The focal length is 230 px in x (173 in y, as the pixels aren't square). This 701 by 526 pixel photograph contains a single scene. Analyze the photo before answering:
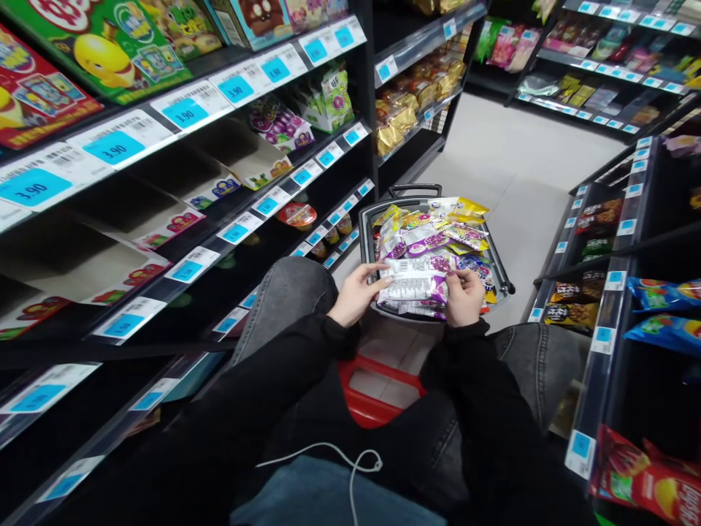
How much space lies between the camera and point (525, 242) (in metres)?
1.050

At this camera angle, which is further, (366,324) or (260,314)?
(366,324)

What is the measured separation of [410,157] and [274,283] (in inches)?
52.71

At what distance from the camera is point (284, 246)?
2.395 feet

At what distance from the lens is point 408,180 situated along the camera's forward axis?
109.8cm

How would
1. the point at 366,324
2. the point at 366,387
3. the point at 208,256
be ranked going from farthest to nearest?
the point at 366,324, the point at 366,387, the point at 208,256

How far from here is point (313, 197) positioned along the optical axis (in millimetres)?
759

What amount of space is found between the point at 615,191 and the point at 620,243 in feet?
2.548

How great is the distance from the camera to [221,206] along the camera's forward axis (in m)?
0.498

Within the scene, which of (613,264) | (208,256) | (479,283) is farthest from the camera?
(613,264)

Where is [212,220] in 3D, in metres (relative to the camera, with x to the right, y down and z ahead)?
(-0.241, -0.102, 0.485)

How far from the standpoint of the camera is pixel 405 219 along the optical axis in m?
0.678

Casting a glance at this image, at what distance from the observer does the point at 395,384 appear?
829mm

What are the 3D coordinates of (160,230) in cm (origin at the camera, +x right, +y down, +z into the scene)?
(-29.8, -7.0, 45.3)

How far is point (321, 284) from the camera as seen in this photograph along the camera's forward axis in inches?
17.39

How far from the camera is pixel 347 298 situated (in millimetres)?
345

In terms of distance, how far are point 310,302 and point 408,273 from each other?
0.574 ft

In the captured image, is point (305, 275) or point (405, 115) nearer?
point (305, 275)

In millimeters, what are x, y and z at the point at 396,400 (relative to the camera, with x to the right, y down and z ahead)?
(160, 627, 802)

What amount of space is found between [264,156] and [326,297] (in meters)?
0.428

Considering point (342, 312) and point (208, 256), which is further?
point (208, 256)

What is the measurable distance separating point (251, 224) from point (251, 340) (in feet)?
0.918

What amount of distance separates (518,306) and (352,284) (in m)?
0.925
